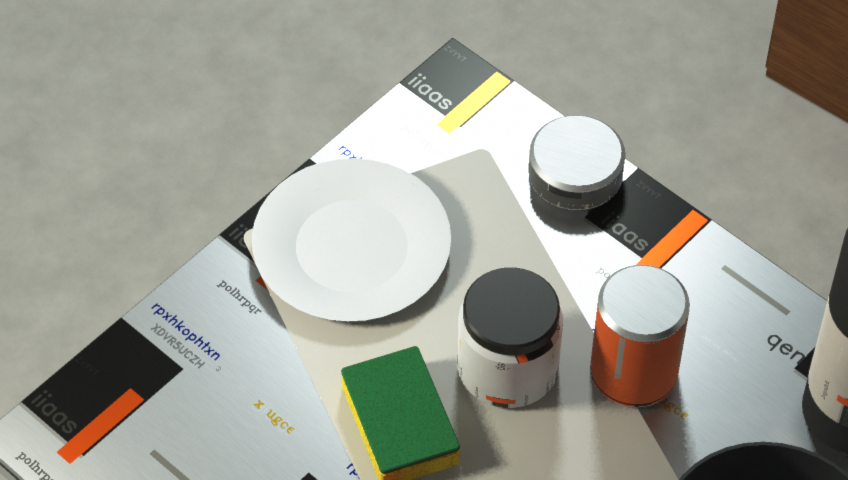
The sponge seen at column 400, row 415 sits 1.90 meters from the camera.
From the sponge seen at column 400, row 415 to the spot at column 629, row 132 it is 1.40 meters.
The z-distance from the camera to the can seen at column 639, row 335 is 1.85 meters.
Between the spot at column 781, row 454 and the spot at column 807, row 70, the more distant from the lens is the spot at column 807, row 70.
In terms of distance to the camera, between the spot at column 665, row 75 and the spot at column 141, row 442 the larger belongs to the spot at column 665, row 75.
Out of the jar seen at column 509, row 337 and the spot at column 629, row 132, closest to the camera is the jar seen at column 509, row 337.
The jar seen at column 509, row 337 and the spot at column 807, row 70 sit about 1.47 meters from each other.
